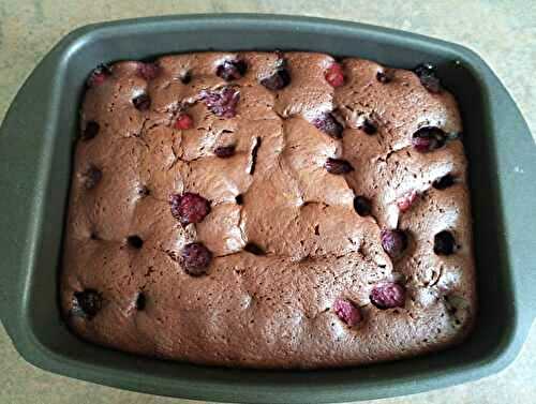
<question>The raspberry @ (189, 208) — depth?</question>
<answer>Approx. 541 millimetres.</answer>
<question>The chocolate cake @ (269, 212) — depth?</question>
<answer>Approx. 538 millimetres.</answer>
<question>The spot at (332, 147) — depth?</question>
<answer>Approx. 552 millimetres.</answer>
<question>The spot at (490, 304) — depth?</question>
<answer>Approx. 529 millimetres.</answer>
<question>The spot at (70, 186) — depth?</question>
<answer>Approx. 560 millimetres.</answer>
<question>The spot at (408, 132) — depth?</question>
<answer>Approx. 557 millimetres.</answer>
